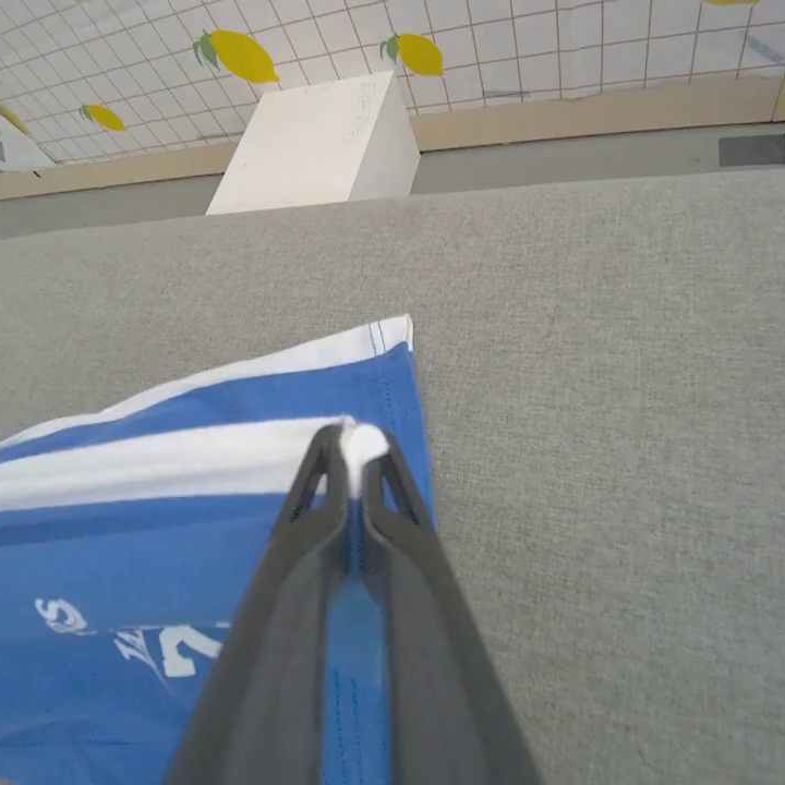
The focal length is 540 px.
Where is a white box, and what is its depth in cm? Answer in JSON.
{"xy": [326, 151], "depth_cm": 69.8}
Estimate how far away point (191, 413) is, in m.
0.25
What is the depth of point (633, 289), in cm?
22.2
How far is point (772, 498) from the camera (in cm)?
16.8
